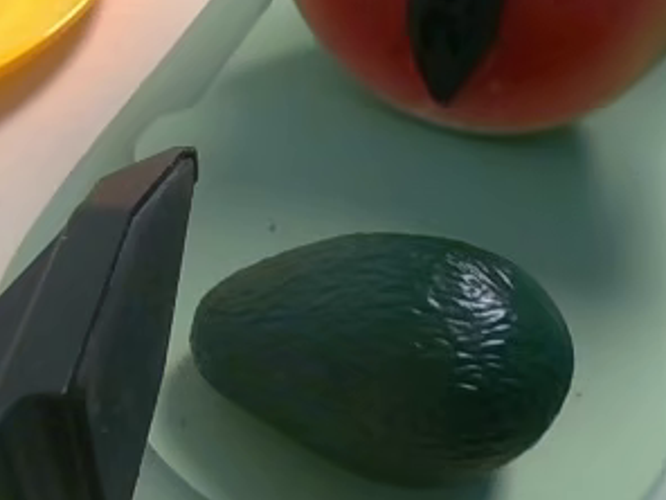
Input: If a text caption were centered exactly between the red watermelon wedge and the avocado, on which side of the caption would the avocado be: left or right?
Output: Left
Input: If this picture were rotated 180 degrees, would the avocado end up to the right or left of the red watermelon wedge?
Output: Right
Input: If rows were numbered upward starting from the bottom edge, which of the red watermelon wedge or the avocado would be in a higher-numbered row?
Output: The red watermelon wedge
